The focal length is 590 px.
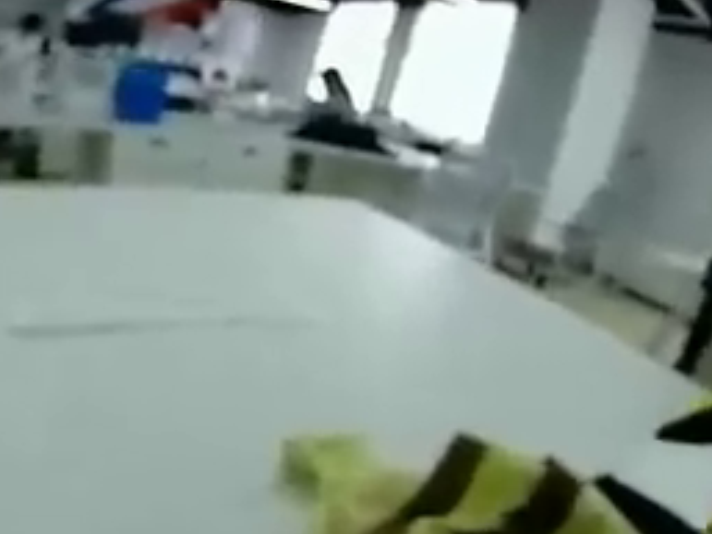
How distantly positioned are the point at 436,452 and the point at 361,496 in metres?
0.130

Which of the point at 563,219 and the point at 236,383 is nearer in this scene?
the point at 236,383

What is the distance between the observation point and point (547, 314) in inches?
31.35

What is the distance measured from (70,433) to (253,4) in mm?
6942

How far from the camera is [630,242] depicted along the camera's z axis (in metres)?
4.720

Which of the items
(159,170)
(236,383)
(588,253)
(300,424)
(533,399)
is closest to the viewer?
(300,424)

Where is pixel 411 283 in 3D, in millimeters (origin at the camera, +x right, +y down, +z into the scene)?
(73, 22, 778)

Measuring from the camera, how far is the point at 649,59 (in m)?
4.690

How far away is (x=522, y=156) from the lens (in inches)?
175.59

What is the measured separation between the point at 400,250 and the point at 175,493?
2.271 ft

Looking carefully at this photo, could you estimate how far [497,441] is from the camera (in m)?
0.425

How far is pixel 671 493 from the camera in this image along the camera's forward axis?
15.45 inches

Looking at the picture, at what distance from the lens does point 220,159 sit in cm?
241.0

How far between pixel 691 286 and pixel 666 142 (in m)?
3.100

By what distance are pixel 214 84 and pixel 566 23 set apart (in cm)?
309.4

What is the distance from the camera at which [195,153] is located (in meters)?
2.339

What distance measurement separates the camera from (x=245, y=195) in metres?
1.104

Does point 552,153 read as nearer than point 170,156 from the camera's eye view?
No

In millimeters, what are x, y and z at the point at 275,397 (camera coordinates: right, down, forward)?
(-59, 93, 419)

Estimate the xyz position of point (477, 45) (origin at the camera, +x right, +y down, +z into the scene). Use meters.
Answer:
(1.144, -2.257, 5.541)

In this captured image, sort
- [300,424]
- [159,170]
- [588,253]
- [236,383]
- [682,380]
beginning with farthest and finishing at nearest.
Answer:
[588,253] → [159,170] → [682,380] → [236,383] → [300,424]

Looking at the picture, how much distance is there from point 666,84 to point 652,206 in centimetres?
115.2
